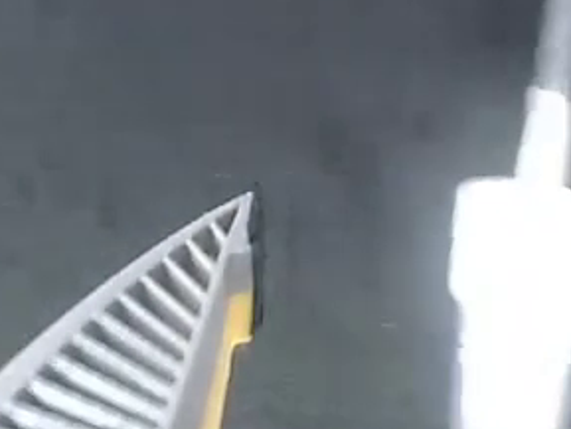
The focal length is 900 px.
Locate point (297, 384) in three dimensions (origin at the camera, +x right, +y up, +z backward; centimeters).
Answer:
(0.3, -3.6, -19.8)

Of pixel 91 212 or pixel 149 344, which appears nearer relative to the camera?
pixel 149 344

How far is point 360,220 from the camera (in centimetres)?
17.7

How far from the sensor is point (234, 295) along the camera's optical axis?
0.12 m

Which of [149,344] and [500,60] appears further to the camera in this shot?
[500,60]

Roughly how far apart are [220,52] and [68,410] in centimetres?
10.4

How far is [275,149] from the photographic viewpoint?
185mm

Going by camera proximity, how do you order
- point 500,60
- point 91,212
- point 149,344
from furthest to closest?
1. point 91,212
2. point 500,60
3. point 149,344

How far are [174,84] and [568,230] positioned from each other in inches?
3.56

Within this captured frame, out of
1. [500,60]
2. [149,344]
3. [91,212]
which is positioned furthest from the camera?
[91,212]

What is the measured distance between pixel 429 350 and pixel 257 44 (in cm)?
6.9

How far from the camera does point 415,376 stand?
0.18 meters

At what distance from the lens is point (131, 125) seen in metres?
0.21

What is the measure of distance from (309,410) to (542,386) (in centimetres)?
5.5

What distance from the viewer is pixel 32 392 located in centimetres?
9.9

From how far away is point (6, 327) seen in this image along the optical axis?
0.25 m

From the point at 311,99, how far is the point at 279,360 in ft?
0.19

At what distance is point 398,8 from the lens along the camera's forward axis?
160 millimetres

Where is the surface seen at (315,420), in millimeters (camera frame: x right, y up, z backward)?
(7, -43, -197)

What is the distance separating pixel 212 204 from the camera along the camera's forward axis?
0.650ft

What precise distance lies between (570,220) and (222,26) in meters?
0.08

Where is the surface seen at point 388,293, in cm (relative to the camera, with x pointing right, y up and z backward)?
(2.0, -1.5, -17.8)
